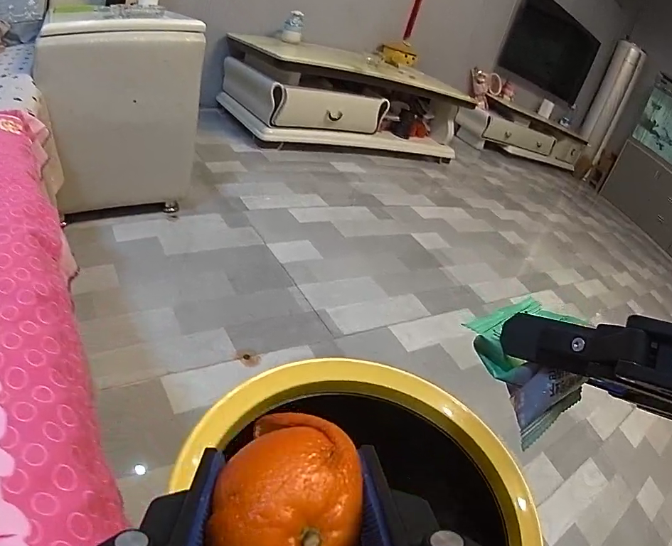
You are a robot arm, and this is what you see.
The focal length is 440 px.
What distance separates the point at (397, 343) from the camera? Around 110.7 cm.
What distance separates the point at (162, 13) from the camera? Around 111.0 cm.
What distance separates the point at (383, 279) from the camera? Around 132.3 cm.
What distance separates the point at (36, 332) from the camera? Around 24.0 cm.
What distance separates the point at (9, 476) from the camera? Around 15.1 cm.
